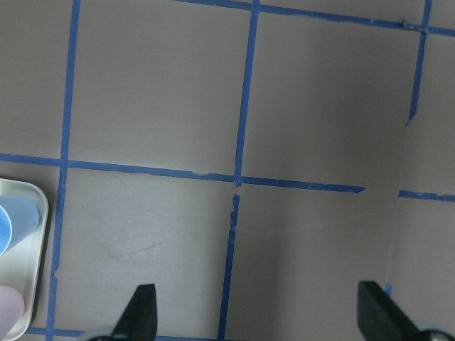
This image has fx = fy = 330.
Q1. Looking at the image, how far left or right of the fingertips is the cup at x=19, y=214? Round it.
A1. 10 in left.

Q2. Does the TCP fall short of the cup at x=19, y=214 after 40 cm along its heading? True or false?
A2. False.

